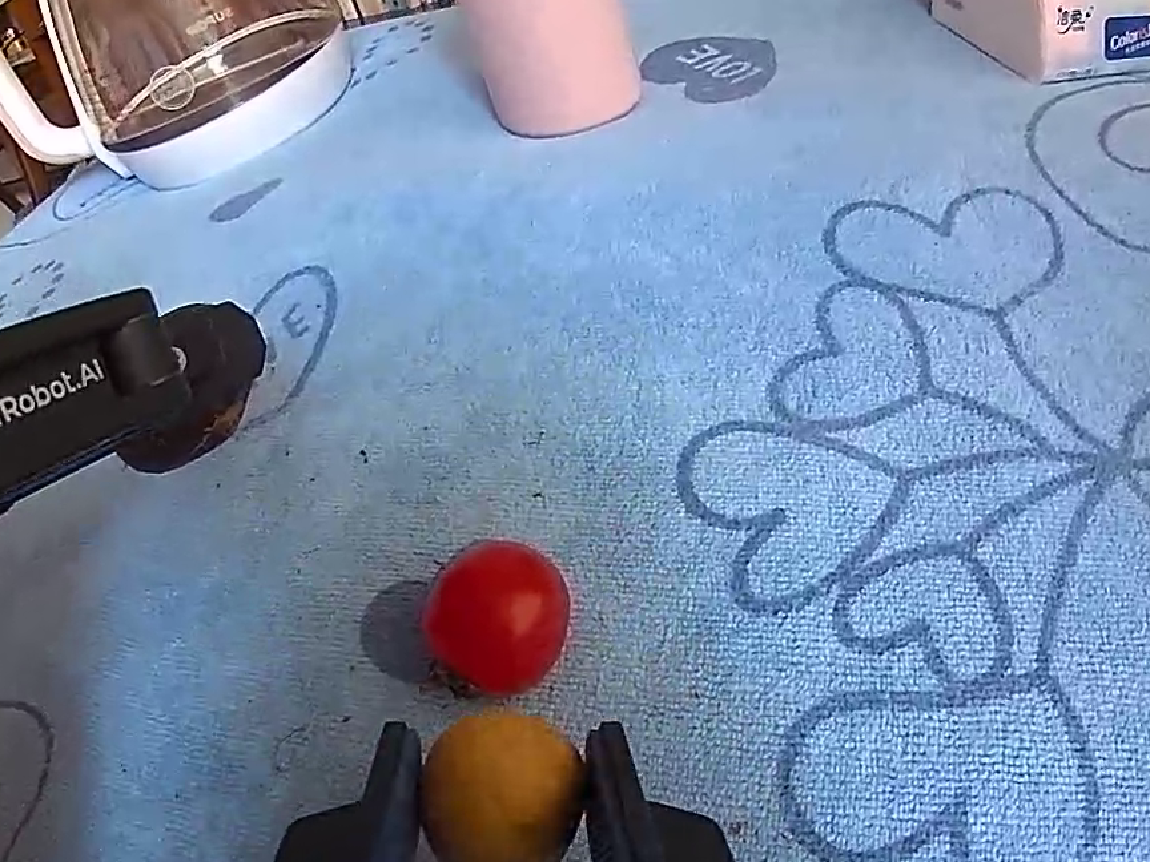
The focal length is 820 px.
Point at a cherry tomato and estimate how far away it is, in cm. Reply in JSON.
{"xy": [501, 600], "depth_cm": 14.7}
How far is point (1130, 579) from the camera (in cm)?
12.9
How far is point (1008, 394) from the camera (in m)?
0.163
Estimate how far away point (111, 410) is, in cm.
10.3
